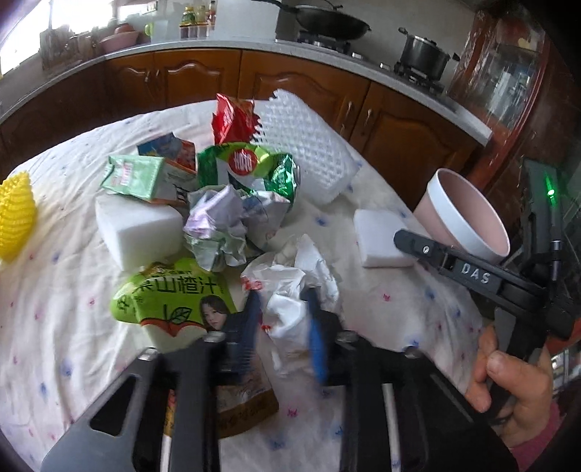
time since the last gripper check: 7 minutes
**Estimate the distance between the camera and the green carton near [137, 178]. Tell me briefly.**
About 0.139 m from the camera.

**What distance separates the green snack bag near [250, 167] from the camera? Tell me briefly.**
0.188 m.

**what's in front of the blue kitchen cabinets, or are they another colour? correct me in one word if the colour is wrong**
brown

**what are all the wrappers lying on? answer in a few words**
a table with a patterned cloth

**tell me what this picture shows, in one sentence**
a black gripper reaches over a table covered with crumpled wrappers and white pieces, with a kitchen counter behind it and a hand holding a black handle on the right.

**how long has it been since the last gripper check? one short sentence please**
it has been 7 minutes since the last gripper check.

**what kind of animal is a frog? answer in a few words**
an amphibian

